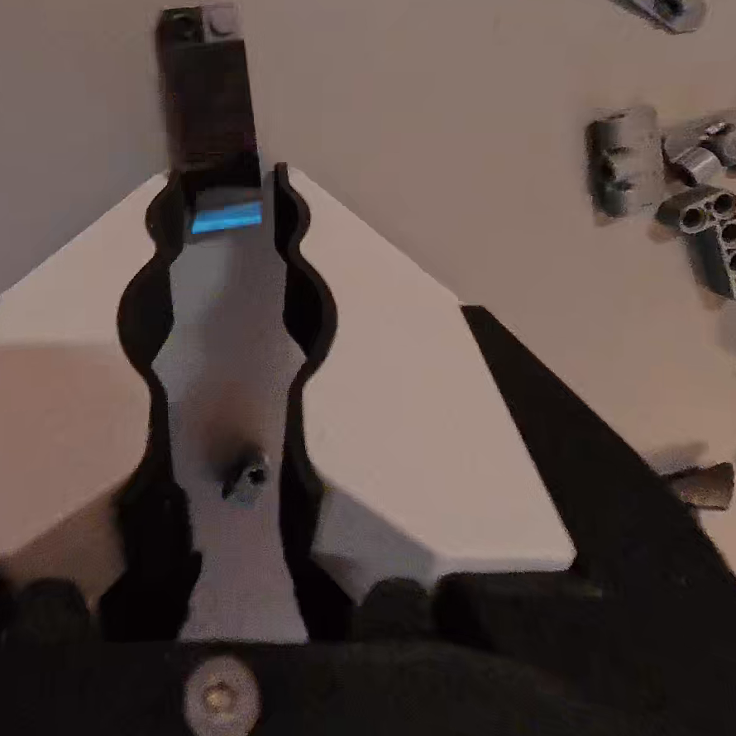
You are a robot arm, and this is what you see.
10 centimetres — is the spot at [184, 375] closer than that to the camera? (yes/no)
No.

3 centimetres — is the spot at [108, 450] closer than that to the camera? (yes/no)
No.

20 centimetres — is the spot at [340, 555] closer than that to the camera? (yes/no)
Yes.

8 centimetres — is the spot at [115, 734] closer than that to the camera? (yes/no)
Yes.

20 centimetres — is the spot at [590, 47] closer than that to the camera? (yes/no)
Yes.

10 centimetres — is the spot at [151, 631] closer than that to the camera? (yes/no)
No.

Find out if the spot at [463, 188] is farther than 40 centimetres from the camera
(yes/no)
No.

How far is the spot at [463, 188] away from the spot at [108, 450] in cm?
11.9 centimetres.

